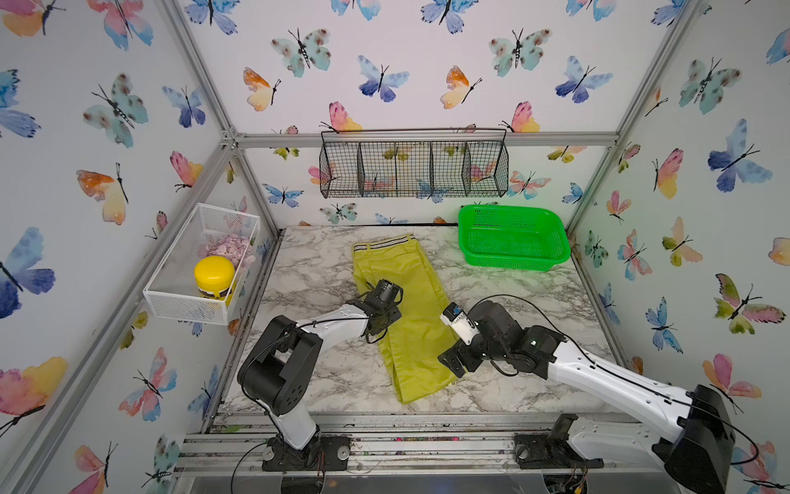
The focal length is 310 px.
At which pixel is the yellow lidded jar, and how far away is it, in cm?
(213, 275), 64.3 cm
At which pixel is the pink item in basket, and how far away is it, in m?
(236, 248), 0.701 m
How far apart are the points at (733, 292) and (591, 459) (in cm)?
44.4
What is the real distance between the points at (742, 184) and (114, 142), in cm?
124.6
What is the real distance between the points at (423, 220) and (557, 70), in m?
0.65
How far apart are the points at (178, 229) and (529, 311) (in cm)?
99.0
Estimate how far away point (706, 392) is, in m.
0.43
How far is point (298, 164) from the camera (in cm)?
103.1
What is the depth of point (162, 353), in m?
0.72
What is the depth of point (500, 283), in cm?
107.8
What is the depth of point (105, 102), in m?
0.60
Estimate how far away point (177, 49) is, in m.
0.75
